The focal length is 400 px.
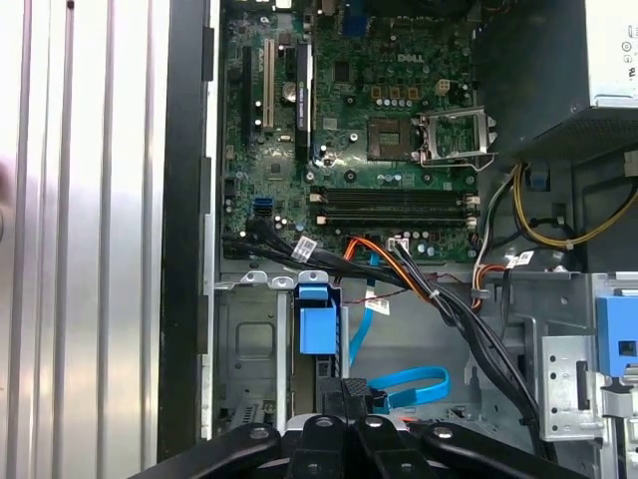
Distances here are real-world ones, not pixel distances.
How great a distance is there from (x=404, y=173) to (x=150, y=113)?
25.8 cm

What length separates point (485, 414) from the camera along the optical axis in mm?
367

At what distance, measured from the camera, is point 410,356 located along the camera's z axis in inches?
15.34

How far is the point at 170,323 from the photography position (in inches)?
8.14

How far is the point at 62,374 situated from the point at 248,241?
0.224m

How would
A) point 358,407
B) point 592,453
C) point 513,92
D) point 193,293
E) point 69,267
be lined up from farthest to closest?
point 69,267, point 513,92, point 592,453, point 193,293, point 358,407

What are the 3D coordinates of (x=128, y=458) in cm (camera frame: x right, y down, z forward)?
(-17.7, 20.1, 36.7)

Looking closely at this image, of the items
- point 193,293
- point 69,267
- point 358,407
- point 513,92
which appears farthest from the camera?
point 69,267

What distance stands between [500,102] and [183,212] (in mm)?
299

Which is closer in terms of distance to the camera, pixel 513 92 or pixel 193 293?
pixel 193 293

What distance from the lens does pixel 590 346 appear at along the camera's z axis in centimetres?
23.3

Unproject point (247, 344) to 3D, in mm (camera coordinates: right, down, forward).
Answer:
(-65, 96, 376)

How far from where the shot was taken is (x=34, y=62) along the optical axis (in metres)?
0.388

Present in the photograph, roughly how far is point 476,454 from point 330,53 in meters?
0.375

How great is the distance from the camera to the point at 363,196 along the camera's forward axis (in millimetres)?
371

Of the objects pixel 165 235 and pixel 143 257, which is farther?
pixel 143 257

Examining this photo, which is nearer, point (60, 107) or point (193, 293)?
point (193, 293)

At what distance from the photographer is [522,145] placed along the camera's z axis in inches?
12.82

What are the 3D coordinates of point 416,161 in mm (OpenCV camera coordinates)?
(96, -80, 382)

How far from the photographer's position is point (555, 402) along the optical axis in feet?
0.752

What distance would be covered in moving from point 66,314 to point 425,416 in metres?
0.357

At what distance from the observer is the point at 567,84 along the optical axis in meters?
0.268

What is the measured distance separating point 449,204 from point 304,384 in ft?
0.750
